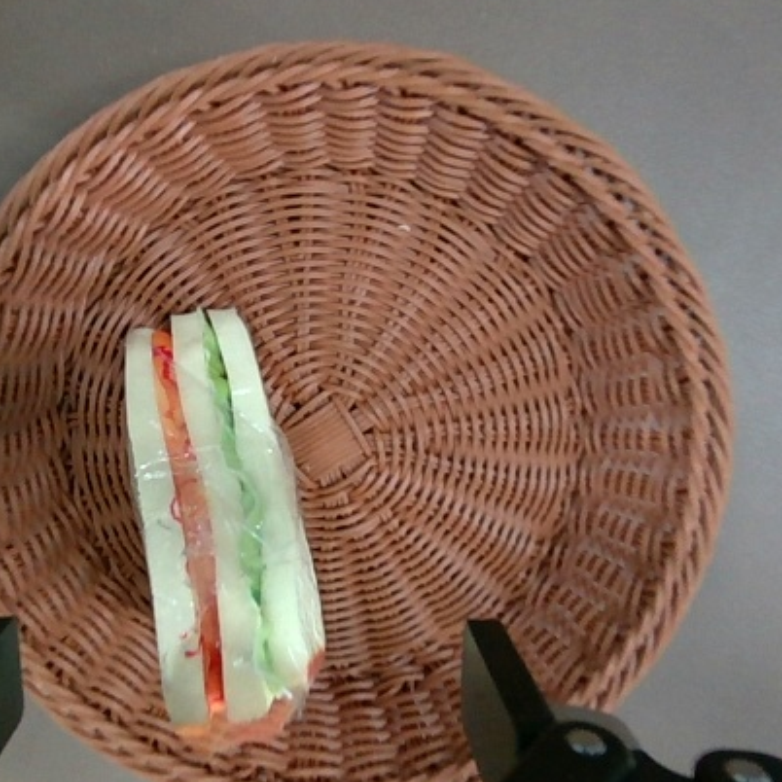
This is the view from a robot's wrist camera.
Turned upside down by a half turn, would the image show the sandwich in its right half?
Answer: Yes.
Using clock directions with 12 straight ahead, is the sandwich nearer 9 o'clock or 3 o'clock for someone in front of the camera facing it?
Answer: 3 o'clock.
